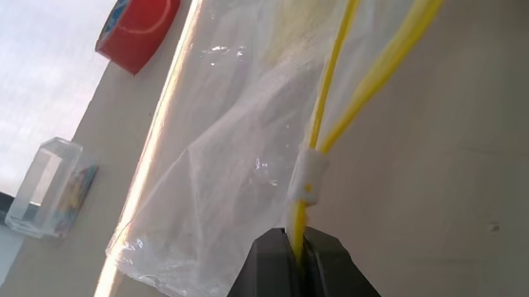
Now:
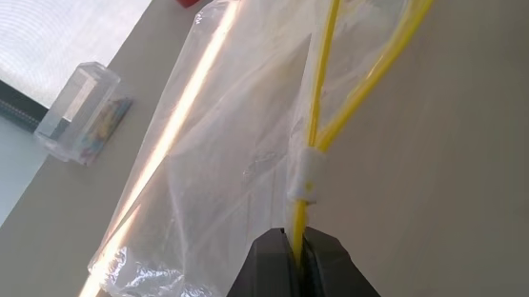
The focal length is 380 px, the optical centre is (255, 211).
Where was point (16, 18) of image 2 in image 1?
out of view
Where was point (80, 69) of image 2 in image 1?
[42, 148]
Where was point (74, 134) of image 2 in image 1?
[45, 211]
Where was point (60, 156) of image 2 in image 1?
[35, 233]
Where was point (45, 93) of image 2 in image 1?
[10, 183]
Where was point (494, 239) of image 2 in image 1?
[451, 182]
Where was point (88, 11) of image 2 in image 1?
[43, 100]
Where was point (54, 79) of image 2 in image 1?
[20, 169]
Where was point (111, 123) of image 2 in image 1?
[80, 192]
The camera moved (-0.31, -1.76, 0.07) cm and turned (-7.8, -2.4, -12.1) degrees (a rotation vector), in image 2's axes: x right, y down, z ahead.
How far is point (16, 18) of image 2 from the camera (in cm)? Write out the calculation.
Match in image 1: out of view, so can't triangulate
Depth by eye ≈ 69.5 cm
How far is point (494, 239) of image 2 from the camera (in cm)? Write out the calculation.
Match in image 1: (451, 182)
Lens distortion: small
Without the rotation = (451, 182) rotated by (7.8, 2.4, 12.1) degrees = (481, 174)
Parallax in y = 174 − 239 = -65 px
Pixels from centre = 174 − 211 = -37 px
Depth = (focal length × move down − pixels from centre × move ahead) ÷ parallax = (380 × (-1.76) − (-37) × 0.07) ÷ (-65) = (-668.8 − (-2.59)) ÷ (-65) = -666.21 ÷ (-65) = 10.2 cm
